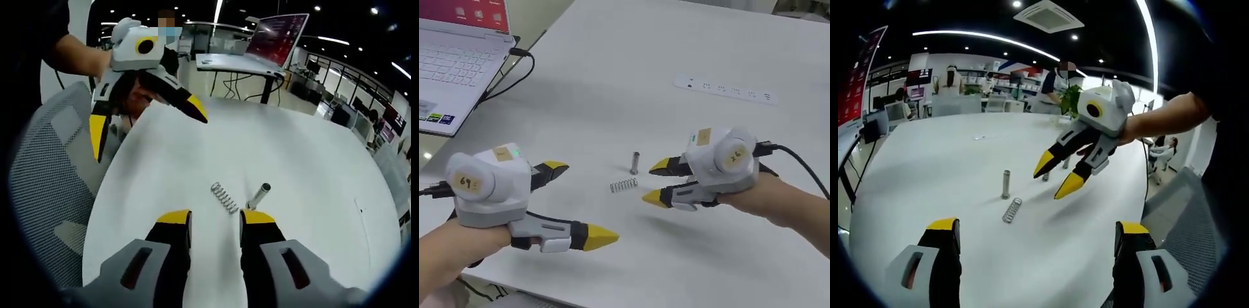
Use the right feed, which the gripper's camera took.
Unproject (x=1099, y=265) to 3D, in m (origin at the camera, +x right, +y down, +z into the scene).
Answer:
(0.085, 0.155, 0.138)

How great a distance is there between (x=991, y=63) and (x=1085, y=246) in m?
5.50

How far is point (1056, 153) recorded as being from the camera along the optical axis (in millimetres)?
218

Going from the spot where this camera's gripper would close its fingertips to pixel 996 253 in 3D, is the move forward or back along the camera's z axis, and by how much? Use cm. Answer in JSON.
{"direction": "forward", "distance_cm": 2.5}

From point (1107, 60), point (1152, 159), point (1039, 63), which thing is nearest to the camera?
point (1152, 159)

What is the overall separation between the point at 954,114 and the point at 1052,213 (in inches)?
43.38

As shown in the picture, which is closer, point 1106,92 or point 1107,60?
point 1106,92

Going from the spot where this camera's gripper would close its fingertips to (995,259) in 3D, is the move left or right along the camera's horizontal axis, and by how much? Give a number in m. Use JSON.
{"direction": "left", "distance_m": 0.062}

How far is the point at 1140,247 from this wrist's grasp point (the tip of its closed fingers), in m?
0.09

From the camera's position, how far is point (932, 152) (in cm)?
32.7

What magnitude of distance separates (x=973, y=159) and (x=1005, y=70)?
206.80 inches

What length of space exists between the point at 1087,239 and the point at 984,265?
0.525 ft

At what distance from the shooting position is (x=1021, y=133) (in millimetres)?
653

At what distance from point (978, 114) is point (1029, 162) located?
0.83m

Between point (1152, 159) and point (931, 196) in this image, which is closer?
point (931, 196)

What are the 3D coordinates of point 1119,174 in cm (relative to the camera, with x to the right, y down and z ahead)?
(28.1, 5.4, 42.8)

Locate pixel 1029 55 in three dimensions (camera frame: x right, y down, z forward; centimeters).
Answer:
(-46.3, -412.8, 423.0)

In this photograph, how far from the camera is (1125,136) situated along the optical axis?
0.21 meters

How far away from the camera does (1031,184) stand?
0.30m

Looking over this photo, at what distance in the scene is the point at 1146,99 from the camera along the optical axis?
3516mm

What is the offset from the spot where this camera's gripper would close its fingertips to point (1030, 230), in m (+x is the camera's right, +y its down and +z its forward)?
(-0.021, 0.052, 0.073)

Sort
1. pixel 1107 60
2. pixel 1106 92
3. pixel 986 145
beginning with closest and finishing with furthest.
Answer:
pixel 1106 92 → pixel 986 145 → pixel 1107 60

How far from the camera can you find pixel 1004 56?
12.748ft

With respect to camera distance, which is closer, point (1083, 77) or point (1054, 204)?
point (1054, 204)

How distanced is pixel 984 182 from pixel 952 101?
990 mm

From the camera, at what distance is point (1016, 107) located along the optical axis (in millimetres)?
3078

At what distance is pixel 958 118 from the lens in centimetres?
77.8
